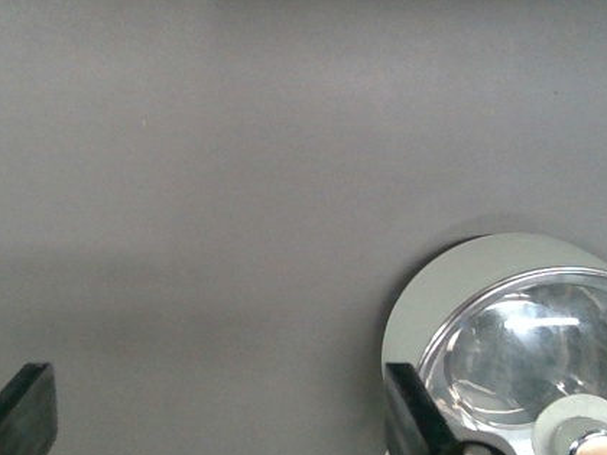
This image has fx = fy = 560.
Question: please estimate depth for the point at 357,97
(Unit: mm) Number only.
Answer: 557

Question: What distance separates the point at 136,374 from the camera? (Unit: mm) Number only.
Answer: 600

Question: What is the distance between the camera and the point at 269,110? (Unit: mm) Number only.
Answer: 555

